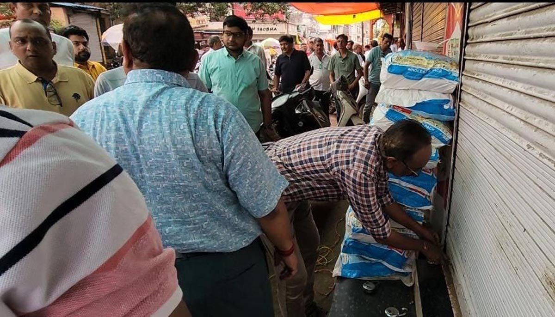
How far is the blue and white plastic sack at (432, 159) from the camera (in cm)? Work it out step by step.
Edge pixels: (437, 148), (428, 169)
True size: about 13.4 cm
Size in the image = sqrt((437 - 428)^2 + (169 - 148)^2) = 23 px
Focal length: about 370 px
Depth = focal length * true size / size in the image = 370 * 13.4 / 23 = 215.6 cm
